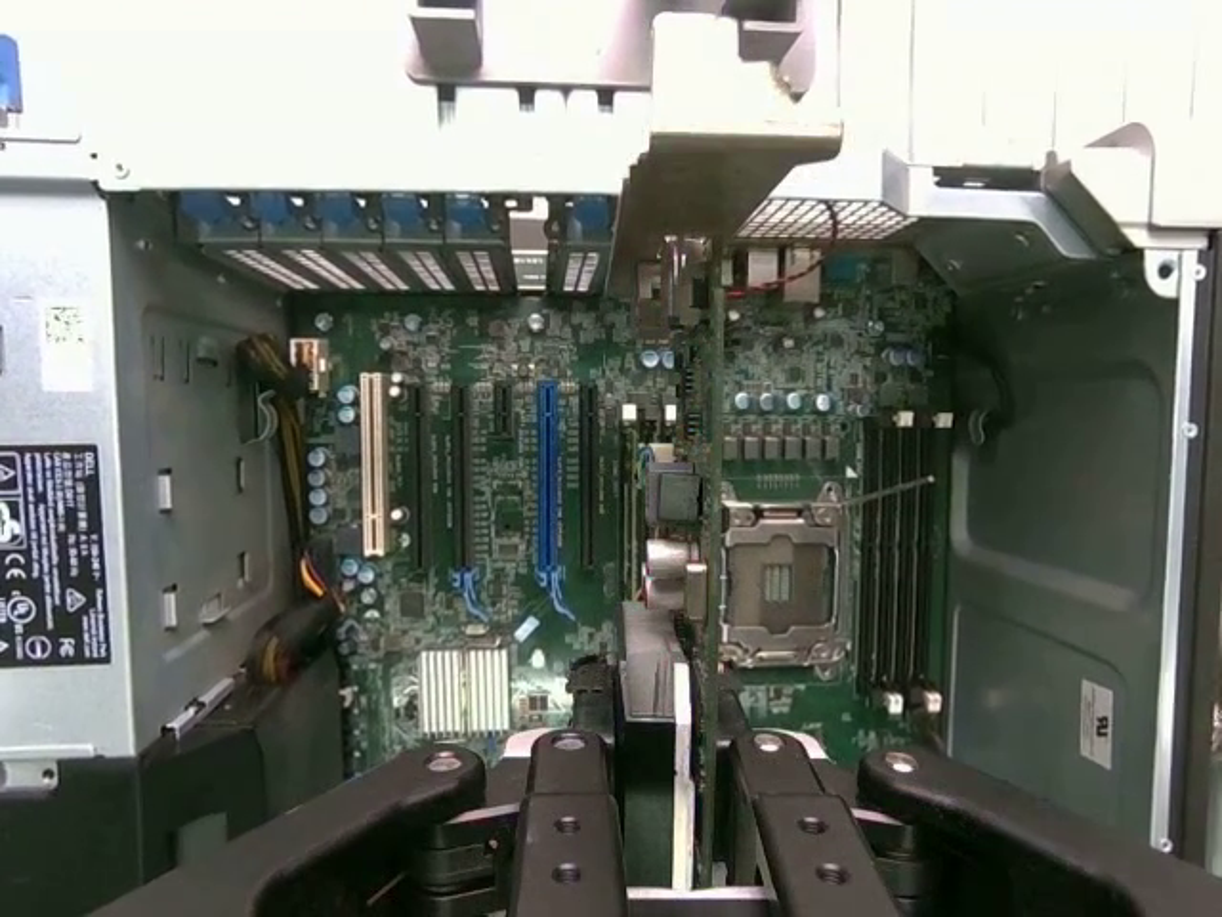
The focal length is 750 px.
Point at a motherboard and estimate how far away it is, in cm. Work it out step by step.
Position in the image: (499, 440)
Opposite edges: (334, 547), (944, 500)
Size in the image = √((944 − 334)² + (547 − 500)²) = 612 px
Real size ≈ 30.4 cm
Depth = focal length × real size / size in the image = 750 × 30.4 / 612 = 37.3 cm
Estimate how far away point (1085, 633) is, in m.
0.29
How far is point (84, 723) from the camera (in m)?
0.22
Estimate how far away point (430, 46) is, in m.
0.35
